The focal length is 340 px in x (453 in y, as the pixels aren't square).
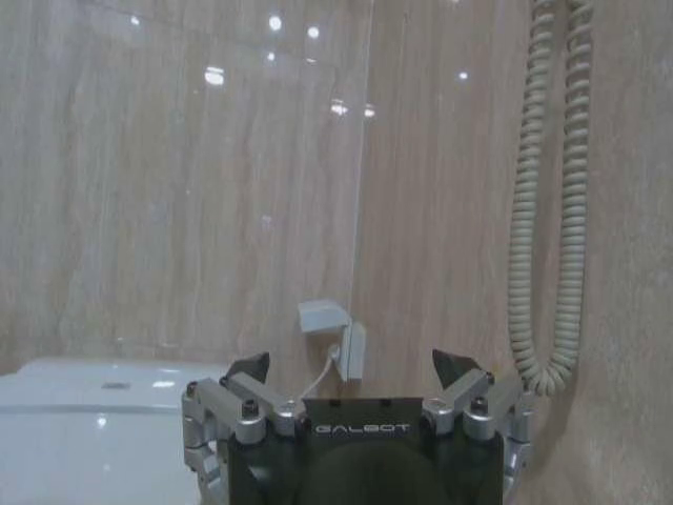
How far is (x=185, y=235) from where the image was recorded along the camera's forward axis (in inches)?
32.90

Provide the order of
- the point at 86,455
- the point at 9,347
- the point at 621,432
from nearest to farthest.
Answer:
the point at 621,432 < the point at 86,455 < the point at 9,347

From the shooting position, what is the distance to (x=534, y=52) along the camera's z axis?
0.878 ft

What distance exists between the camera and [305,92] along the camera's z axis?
926 millimetres

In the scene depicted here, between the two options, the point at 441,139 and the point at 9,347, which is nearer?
the point at 441,139

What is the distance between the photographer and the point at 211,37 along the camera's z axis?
881 millimetres

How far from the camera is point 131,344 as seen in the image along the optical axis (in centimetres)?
80.3

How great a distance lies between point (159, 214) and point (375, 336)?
566 millimetres

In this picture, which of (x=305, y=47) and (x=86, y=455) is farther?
(x=305, y=47)

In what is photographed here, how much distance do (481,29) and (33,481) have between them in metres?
0.796

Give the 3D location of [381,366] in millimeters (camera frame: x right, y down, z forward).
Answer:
(84, 174, 706)

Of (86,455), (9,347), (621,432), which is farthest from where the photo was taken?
(9,347)

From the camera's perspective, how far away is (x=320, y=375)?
0.899m

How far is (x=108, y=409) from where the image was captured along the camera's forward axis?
54.4 centimetres

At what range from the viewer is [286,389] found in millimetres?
878

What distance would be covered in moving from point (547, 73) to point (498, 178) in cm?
14.3

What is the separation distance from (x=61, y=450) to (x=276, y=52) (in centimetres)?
79.7

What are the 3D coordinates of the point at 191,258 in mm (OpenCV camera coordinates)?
(-369, 6, 838)

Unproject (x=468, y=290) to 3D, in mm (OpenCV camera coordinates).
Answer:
(167, 35, 444)

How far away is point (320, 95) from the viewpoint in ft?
3.068

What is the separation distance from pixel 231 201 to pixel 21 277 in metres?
0.479

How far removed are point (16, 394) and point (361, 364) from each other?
0.614m

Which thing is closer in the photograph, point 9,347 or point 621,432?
point 621,432
